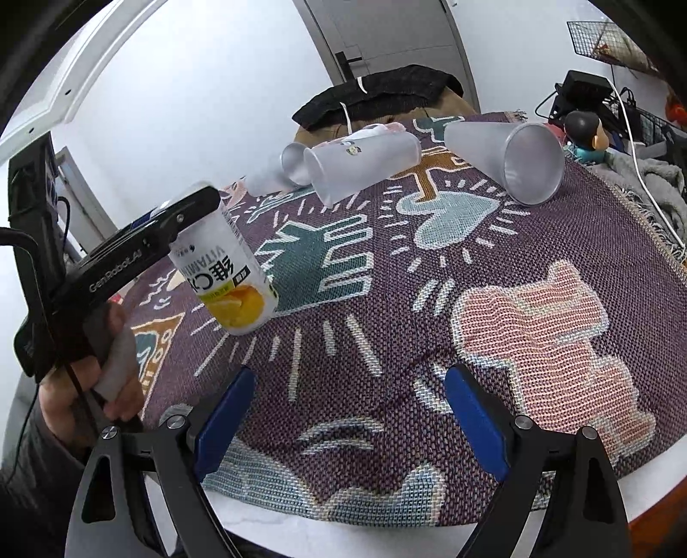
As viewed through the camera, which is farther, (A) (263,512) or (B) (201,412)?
(A) (263,512)

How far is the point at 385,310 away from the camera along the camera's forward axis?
190mm

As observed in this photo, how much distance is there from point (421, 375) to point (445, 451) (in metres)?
0.049

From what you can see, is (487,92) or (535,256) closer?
(535,256)

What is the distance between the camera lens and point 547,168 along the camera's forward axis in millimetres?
187

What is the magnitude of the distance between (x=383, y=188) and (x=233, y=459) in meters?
0.342

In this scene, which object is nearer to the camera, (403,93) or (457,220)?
(457,220)

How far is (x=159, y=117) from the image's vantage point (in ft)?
4.322

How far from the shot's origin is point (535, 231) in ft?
0.597

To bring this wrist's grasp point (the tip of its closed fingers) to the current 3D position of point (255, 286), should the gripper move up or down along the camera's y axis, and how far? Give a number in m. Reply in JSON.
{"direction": "up", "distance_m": 0.044}

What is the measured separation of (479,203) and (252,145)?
6.142ft

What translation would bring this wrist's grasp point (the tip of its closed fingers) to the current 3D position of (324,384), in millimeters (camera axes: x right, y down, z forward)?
(-16, 23, 38)

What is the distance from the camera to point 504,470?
0.055m

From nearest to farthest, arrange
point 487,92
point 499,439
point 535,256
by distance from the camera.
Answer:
point 499,439 < point 535,256 < point 487,92

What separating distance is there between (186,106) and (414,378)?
7.279 ft

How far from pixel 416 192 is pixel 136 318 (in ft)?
1.622

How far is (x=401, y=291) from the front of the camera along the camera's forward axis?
0.647 ft

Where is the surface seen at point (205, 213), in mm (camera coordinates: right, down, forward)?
(-97, -55, 154)

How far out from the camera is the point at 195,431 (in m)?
0.067

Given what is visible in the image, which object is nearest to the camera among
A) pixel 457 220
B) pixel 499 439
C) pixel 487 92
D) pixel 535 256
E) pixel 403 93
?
pixel 499 439

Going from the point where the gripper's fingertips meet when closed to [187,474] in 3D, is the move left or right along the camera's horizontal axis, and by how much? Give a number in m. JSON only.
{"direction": "left", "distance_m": 0.044}

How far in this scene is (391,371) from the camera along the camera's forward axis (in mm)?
156

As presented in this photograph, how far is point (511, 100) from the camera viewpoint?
85.2 cm

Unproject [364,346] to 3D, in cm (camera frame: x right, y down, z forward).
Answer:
(1.1, 3.5, 17.7)

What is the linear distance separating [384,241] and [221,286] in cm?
15.3

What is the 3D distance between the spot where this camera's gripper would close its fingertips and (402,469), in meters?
0.062

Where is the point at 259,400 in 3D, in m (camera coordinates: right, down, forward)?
(-0.063, 0.076, 0.173)
